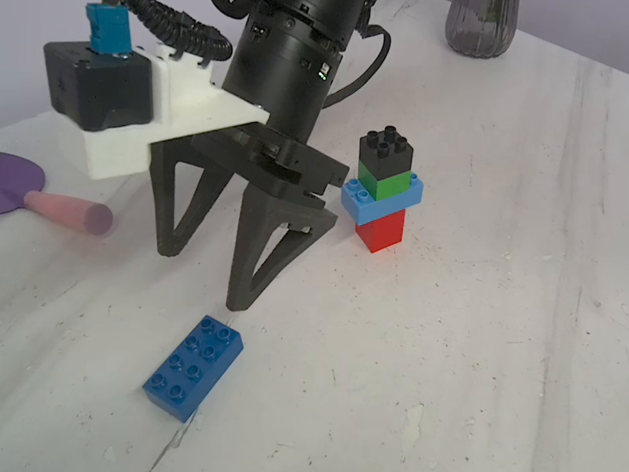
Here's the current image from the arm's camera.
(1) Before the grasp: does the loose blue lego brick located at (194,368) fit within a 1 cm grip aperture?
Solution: no
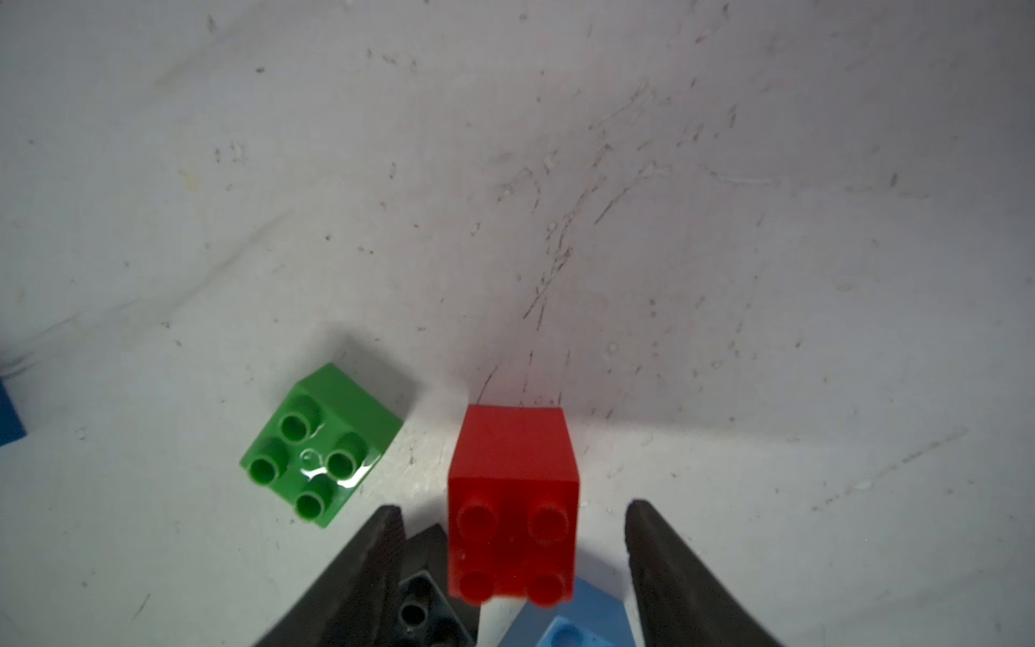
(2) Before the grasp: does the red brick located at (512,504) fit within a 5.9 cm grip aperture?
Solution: yes
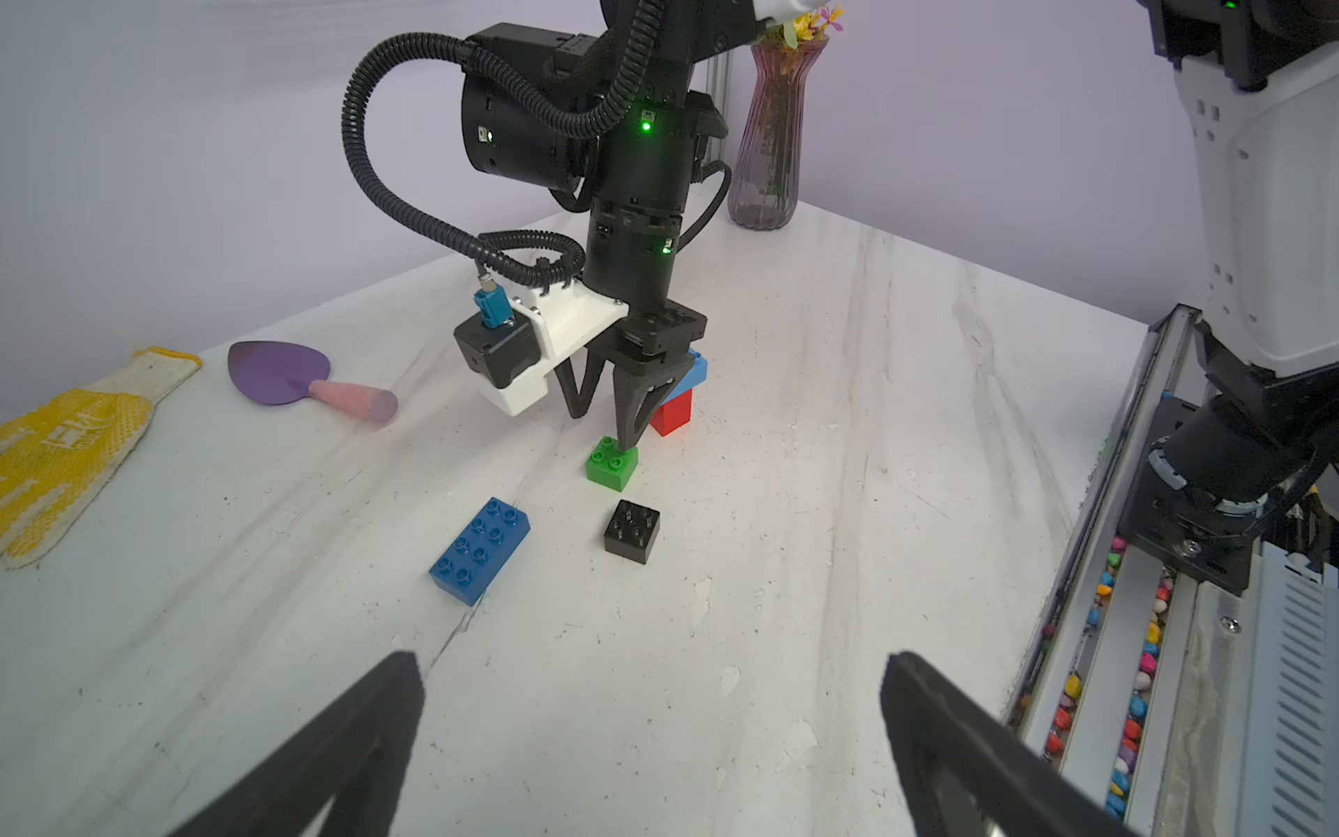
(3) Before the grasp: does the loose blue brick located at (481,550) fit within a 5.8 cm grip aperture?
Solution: yes
